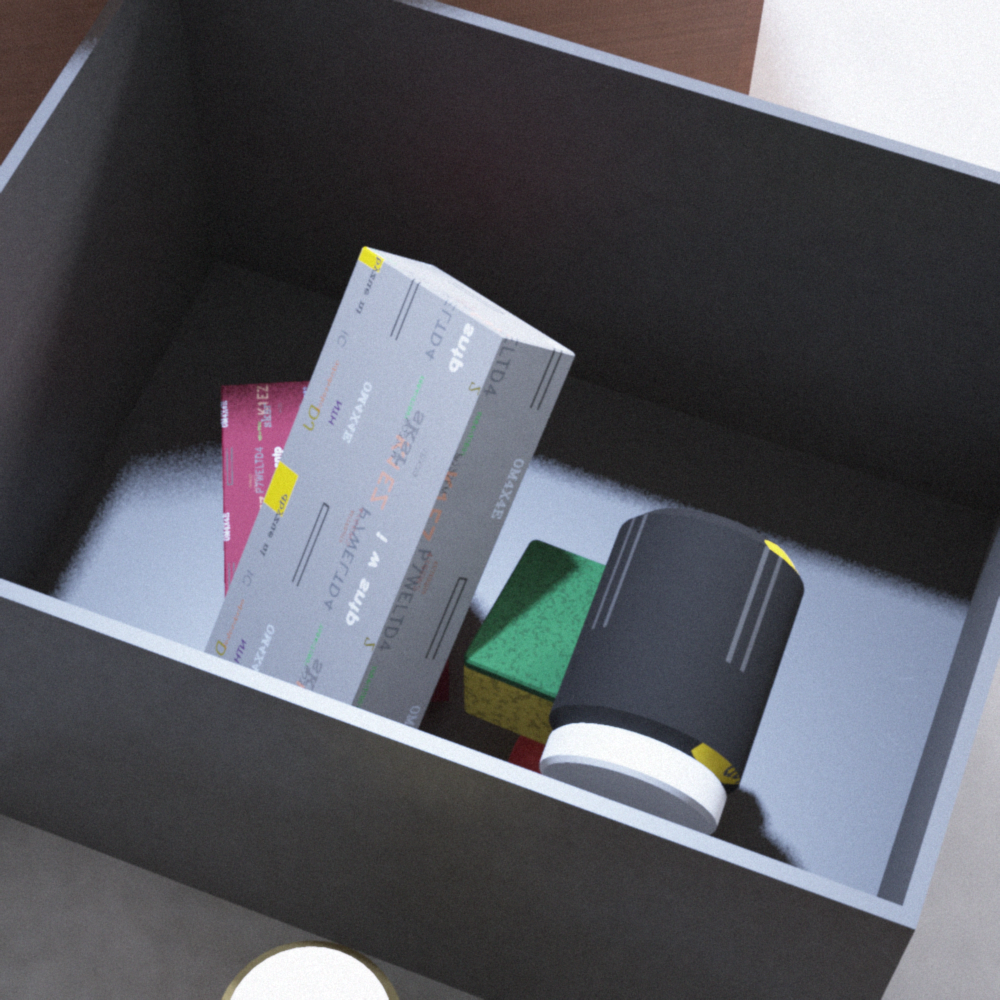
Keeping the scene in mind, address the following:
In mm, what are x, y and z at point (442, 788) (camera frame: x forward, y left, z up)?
(742, 19, -95)

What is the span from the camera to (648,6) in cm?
101.1

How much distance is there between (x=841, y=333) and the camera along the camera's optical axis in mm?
955

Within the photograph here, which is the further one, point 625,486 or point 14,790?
point 625,486

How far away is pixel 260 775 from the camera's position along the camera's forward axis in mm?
795

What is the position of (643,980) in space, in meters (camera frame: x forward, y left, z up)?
(0.820, -0.052, -0.175)

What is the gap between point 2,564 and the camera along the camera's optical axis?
3.134 feet

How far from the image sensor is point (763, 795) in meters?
0.951

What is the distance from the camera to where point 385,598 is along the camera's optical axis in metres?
0.833

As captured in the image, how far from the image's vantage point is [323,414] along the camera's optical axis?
34.49 inches

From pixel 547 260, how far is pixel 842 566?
0.190 meters

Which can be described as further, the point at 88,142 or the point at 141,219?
the point at 141,219

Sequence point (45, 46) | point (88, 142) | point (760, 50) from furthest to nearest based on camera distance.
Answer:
point (760, 50)
point (45, 46)
point (88, 142)

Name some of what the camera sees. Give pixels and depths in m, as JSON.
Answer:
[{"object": "jar", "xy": [674, 666], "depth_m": 0.785}]

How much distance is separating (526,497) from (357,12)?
0.239 meters

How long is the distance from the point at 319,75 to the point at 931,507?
33.6 centimetres

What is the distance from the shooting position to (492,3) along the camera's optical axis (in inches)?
38.99

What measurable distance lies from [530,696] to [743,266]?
8.24 inches
